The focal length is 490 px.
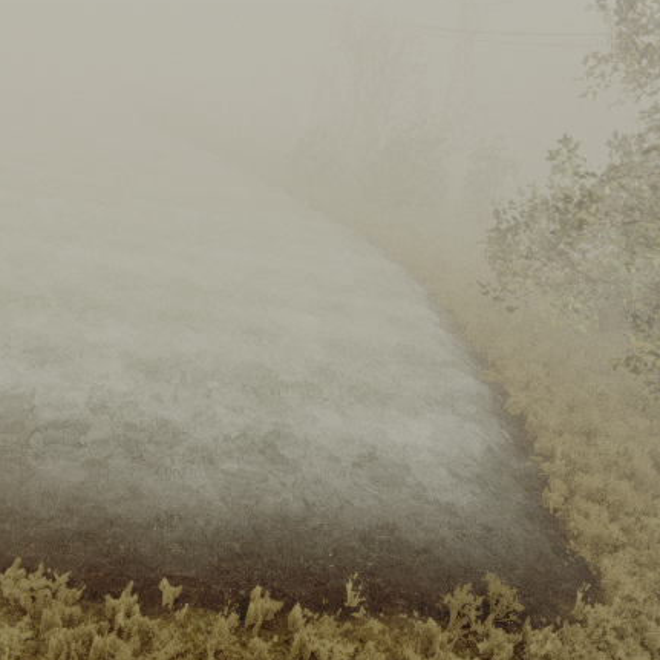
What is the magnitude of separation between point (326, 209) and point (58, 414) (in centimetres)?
2040

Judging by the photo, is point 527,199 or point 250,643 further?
point 527,199

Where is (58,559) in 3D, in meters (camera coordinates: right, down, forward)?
(-3.53, 2.98, 6.25)

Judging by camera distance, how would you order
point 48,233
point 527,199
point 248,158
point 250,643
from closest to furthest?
point 250,643 < point 527,199 < point 48,233 < point 248,158

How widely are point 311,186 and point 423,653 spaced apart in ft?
88.1

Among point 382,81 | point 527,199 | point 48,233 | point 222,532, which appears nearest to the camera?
point 222,532

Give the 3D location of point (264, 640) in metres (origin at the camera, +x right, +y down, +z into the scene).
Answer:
(-0.82, 3.80, 6.04)

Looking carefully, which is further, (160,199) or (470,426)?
(160,199)

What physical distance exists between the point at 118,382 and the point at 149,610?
16.7 feet

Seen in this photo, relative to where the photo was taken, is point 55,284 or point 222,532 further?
point 55,284

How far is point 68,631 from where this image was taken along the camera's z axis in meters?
5.29

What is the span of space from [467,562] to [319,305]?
985 cm

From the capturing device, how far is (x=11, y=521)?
6.55 metres

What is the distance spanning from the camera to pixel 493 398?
12957 mm

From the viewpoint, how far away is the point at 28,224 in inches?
660

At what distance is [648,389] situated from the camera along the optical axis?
46.0ft

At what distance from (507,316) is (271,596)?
13370mm

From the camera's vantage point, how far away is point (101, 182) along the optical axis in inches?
940

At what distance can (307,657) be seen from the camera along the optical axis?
19.4 feet
